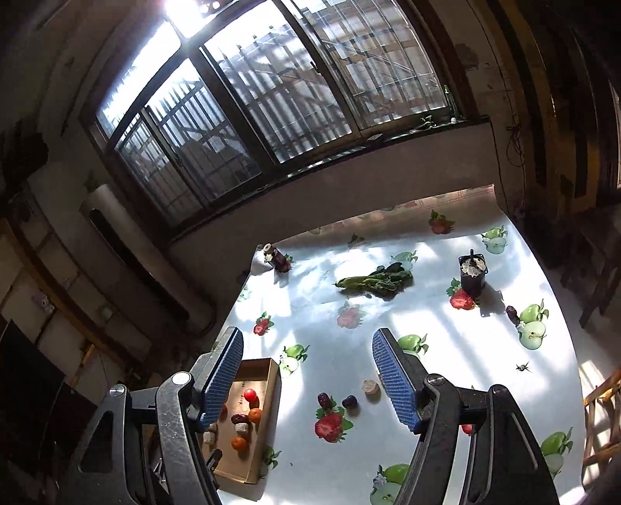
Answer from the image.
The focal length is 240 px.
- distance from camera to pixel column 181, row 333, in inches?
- About 67.4 inches.
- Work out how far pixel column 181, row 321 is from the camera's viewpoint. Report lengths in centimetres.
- About 204.1 centimetres from the camera.
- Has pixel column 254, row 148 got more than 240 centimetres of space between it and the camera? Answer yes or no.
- No.
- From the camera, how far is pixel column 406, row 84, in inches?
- Depth: 36.3 inches.
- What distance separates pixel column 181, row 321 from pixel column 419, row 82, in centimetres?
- ~263.8 centimetres
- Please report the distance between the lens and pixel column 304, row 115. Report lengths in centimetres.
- The camera is 120.3 centimetres from pixel column 304, row 115.
